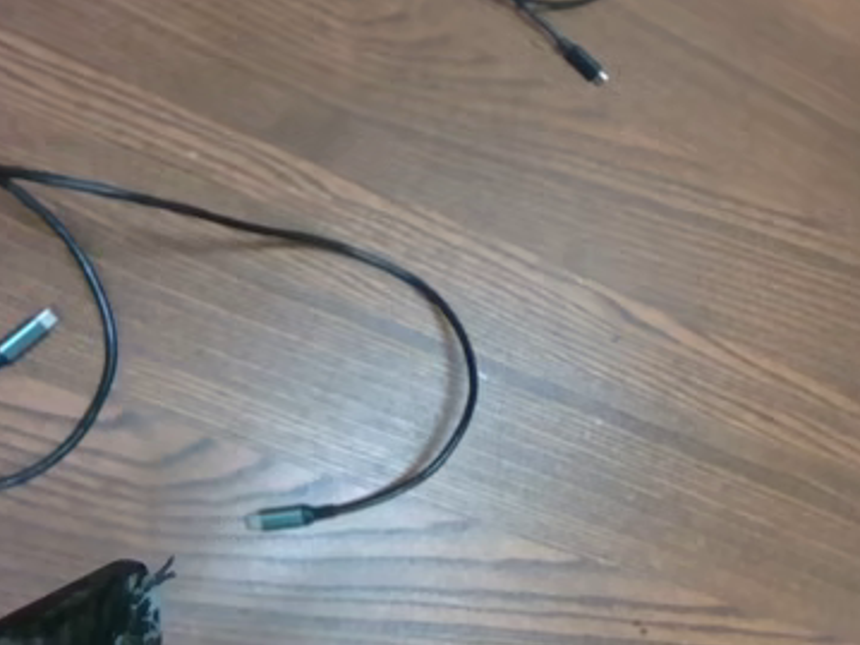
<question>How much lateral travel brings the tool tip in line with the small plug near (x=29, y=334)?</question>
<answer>Best guess: 9.6 in left.</answer>
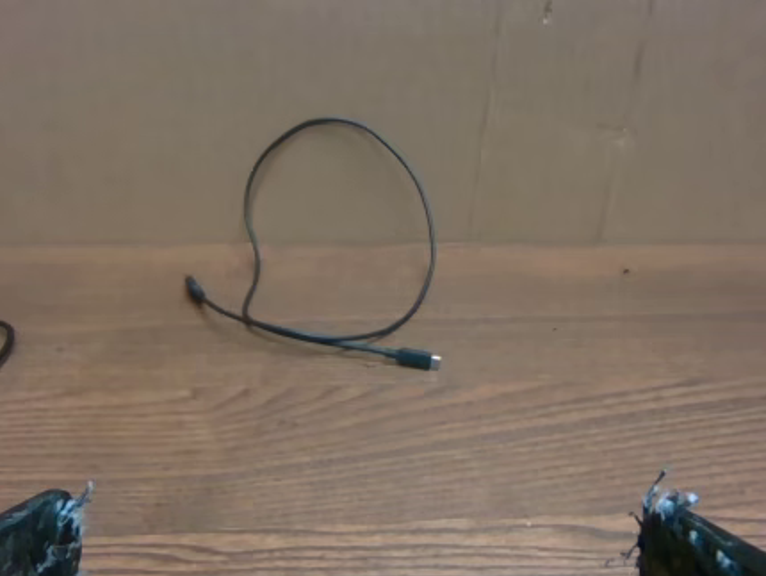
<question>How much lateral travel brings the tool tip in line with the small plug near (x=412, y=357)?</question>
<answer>Best guess: 1.2 in right.</answer>
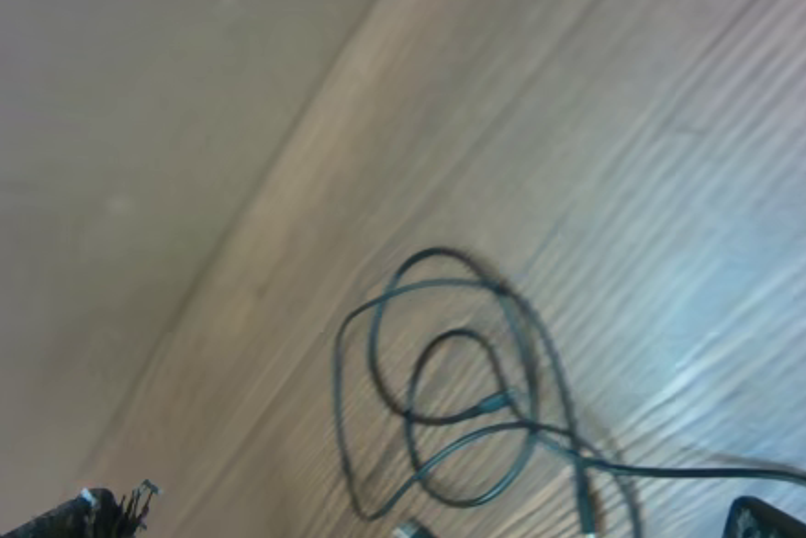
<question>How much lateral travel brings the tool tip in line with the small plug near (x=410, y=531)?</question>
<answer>Best guess: 0.8 in left.</answer>
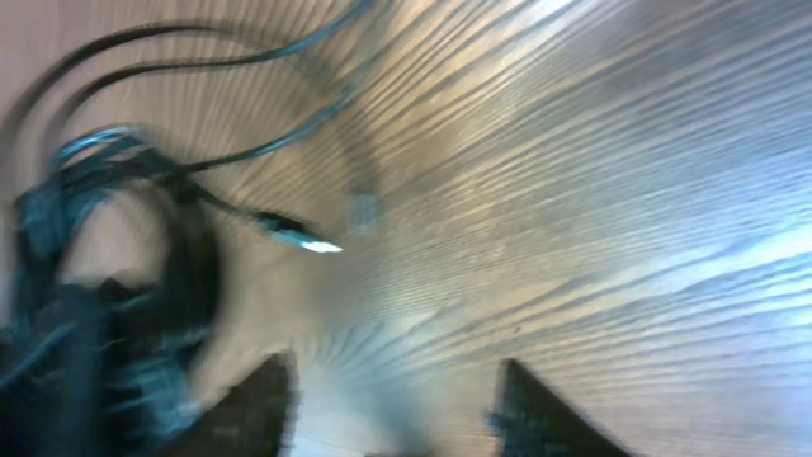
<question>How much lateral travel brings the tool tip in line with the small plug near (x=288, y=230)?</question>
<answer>Best guess: 3.8 in left.</answer>
